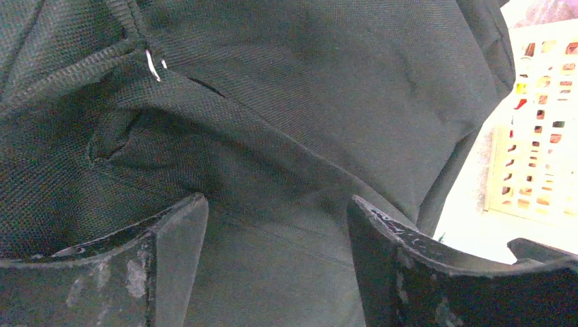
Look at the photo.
* **deeper of point (x=512, y=145) and point (x=401, y=34):** point (x=512, y=145)
* **range to point (x=265, y=207) (cm):** 16.3
* **point (x=122, y=204) depth value (cm):** 12.3
* **farther object (point (x=310, y=259) | point (x=343, y=56)):** point (x=310, y=259)
